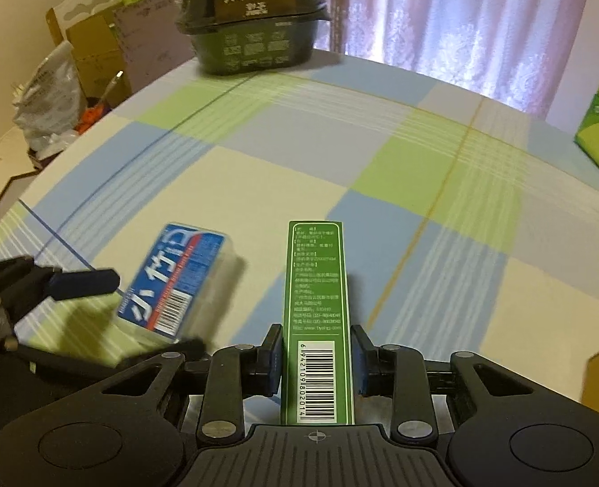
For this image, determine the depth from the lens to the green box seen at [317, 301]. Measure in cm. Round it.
13 cm
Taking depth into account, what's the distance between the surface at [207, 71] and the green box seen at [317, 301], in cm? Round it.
43 cm
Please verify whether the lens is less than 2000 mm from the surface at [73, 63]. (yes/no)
yes
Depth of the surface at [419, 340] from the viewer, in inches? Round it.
8 in
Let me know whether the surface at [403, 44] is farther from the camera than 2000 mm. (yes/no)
no
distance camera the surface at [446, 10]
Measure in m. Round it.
0.93 m
